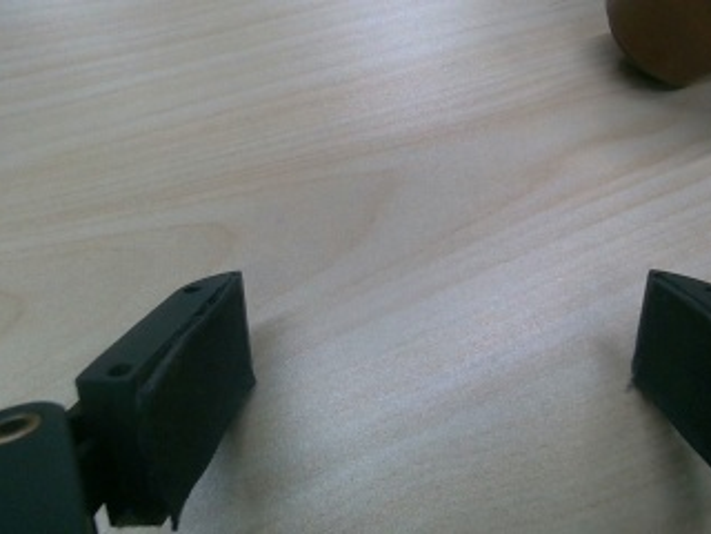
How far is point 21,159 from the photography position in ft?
0.45

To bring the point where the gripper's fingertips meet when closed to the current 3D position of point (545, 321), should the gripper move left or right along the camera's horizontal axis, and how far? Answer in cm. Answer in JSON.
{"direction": "right", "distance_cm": 2.4}

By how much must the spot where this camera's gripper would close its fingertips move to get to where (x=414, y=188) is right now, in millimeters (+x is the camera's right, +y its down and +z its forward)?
(-3, -28, 12)

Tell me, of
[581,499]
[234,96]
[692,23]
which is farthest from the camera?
[234,96]

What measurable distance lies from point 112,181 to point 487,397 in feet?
0.36

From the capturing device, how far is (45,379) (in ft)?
0.35

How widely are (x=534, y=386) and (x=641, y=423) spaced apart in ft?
0.07

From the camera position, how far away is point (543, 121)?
133 mm

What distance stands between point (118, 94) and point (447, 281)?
11.2cm

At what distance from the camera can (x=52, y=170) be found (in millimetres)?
135

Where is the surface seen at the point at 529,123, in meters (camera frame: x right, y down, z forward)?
(0.049, -0.041, 0.133)

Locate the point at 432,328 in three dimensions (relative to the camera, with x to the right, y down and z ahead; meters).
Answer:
(0.017, 0.014, 0.106)

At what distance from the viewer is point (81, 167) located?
135 mm

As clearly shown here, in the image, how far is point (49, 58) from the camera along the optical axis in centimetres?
15.7

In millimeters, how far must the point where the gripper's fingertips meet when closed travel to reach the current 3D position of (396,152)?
43

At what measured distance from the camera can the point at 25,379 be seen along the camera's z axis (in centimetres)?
10.7

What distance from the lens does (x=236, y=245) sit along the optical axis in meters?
0.12

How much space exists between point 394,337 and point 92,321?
68 mm

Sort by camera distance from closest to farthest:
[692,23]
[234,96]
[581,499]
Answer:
[581,499] → [692,23] → [234,96]

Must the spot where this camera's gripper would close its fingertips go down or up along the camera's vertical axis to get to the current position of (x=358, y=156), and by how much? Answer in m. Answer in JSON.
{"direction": "up", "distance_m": 0.037}

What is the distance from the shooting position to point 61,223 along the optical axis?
0.13 m

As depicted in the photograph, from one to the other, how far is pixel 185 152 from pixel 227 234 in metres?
0.03

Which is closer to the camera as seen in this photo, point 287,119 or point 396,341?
point 396,341

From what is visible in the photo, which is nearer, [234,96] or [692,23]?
[692,23]

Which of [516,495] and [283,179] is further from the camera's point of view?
[283,179]

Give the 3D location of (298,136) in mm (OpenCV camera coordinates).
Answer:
(-15, -36, 135)

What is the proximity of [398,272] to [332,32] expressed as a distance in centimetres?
8.9
